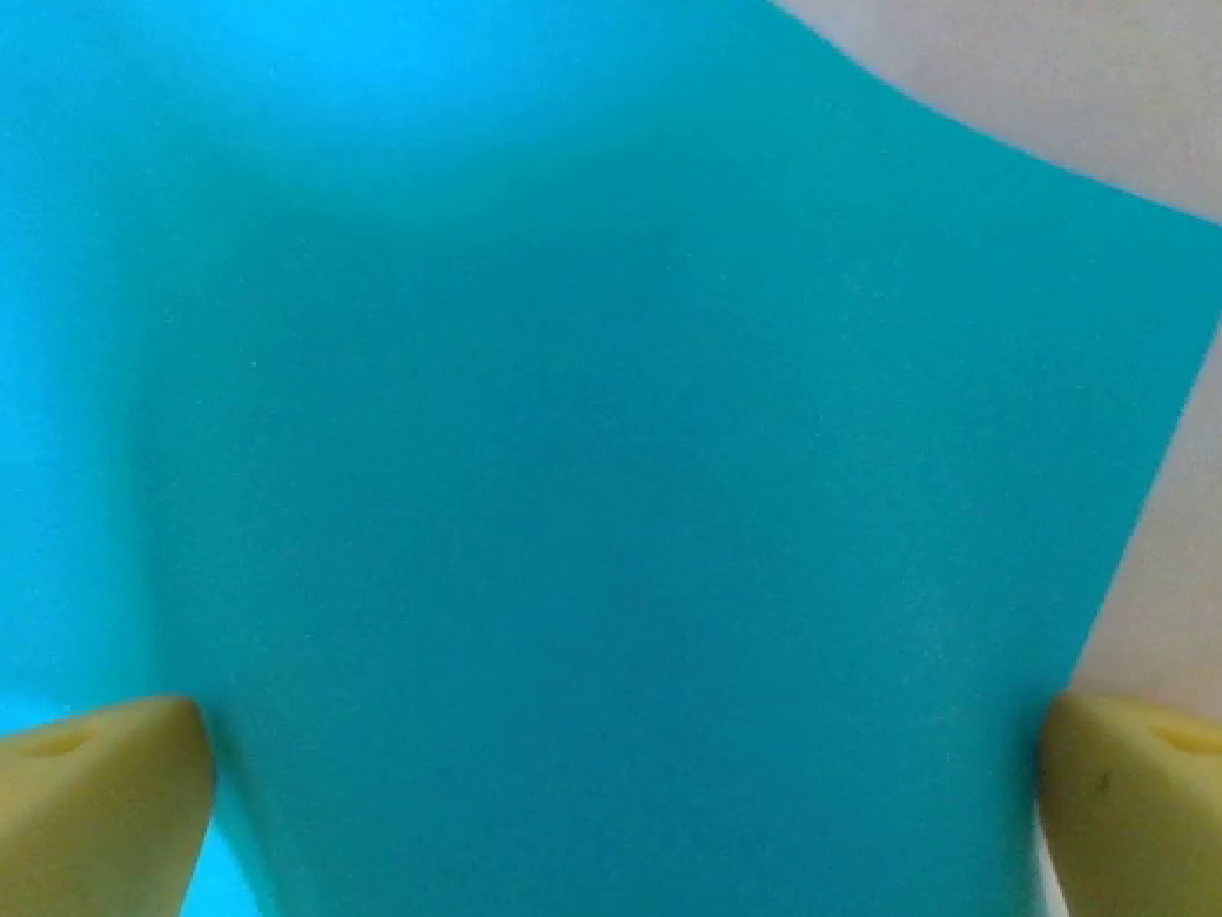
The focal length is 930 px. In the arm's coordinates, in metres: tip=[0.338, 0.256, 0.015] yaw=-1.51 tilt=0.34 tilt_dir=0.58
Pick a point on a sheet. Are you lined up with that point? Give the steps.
Sheet: pixel (572, 412)
Spot straight below the gripper: (630, 719)
Offset right in the image ≈ -0.005 m
Offset up in the image ≈ 0.033 m
Image right, in the arm's axes = (cos(yaw), sin(yaw)) = (cos(-1.51), sin(-1.51)) = (0.061, -0.998)
Image up, in the arm's axes = (-sin(yaw), cos(yaw)) = (0.998, 0.061)
Move = offset right × image right + offset up × image up = -0.005 × (0.061, -0.998) + 0.033 × (0.998, 0.061) = (0.033, 0.007) m
Goal = tip + move = (0.338, 0.256) + (0.033, 0.007) = (0.371, 0.263) m
Length of the move = √(0.033² + 0.007²) = 0.034 m
Lined up (within 0.02 m)? 0.034 ≥ 0.02, so no
